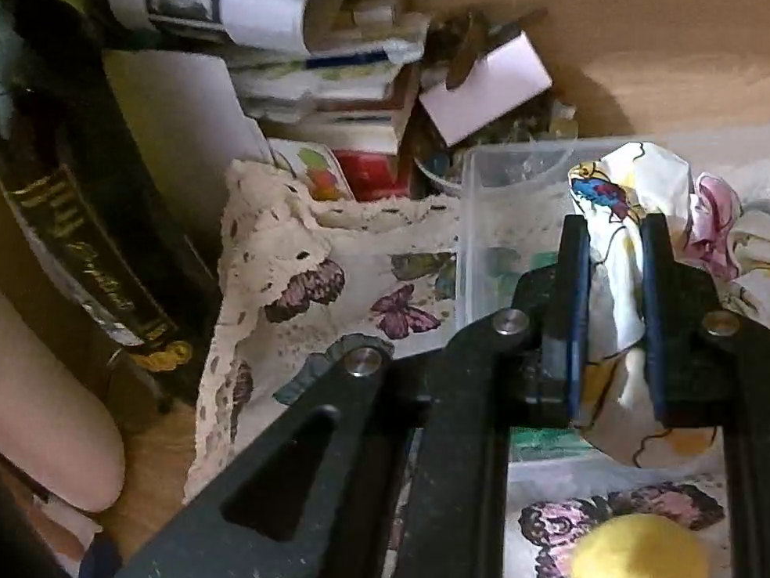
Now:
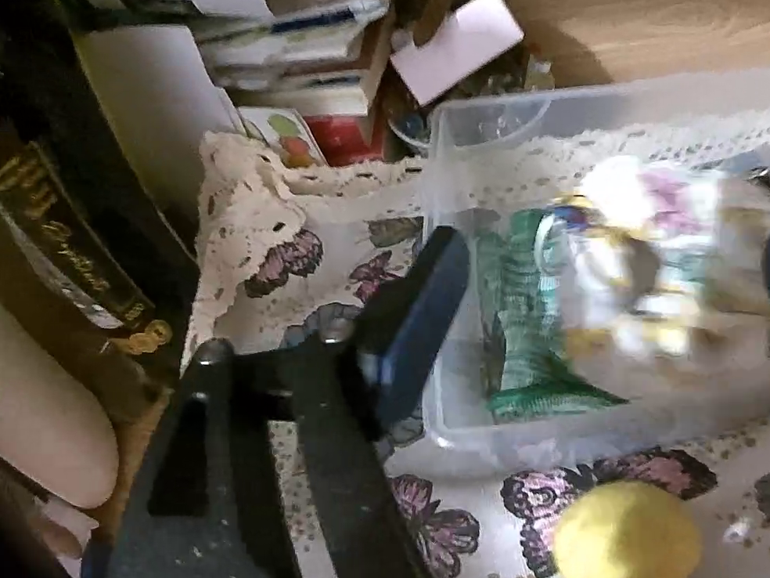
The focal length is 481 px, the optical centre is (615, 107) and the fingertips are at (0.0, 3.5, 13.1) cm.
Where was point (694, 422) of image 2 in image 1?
[705, 459]
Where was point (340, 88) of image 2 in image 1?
[370, 126]
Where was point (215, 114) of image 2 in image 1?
[244, 143]
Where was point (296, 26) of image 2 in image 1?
[330, 63]
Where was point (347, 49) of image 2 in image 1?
[382, 91]
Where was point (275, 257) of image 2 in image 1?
[297, 284]
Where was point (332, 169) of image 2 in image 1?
[360, 204]
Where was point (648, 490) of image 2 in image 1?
[659, 521]
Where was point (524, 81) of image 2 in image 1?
[549, 124]
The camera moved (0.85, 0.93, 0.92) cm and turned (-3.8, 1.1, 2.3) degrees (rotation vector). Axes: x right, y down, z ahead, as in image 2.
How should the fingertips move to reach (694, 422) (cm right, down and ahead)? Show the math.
Same point in image 1: (705, 459)
Lens distortion: too large to triangulate
Estimated depth ≈ 14.4 cm
Right of the camera ≈ 2.8 cm
Down from the camera ≈ 11.3 cm
From the fingertips = (right, down, depth) - fingertips = (2.8, 11.3, 14.4) - (0.0, 3.5, 13.1) = (2.8, 7.8, 1.3) cm
Between the fingers? no
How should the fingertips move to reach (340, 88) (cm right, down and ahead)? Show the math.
Same point in image 1: (370, 126)
Lens distortion: too large to triangulate
Estimated depth ≈ 21.3 cm
Right of the camera ≈ -13.9 cm
Down from the camera ≈ -0.9 cm
From the fingertips = (right, down, depth) - fingertips = (-13.9, -0.9, 21.3) - (0.0, 3.5, 13.1) = (-13.9, -4.4, 8.2) cm
Between the fingers? no
